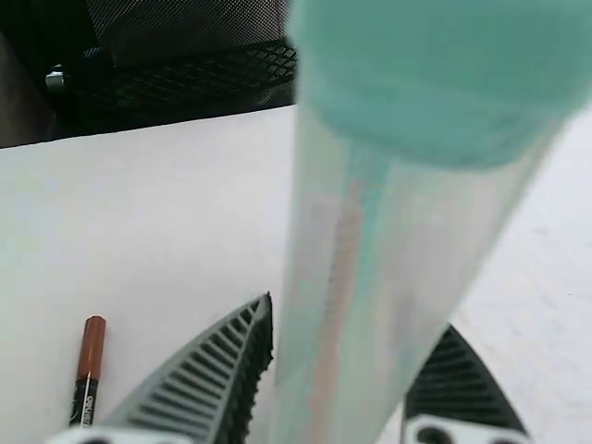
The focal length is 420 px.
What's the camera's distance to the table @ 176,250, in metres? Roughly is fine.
It's about 0.29 m away.
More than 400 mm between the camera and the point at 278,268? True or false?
false
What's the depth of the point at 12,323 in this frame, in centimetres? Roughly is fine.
Somewhere near 25 cm.
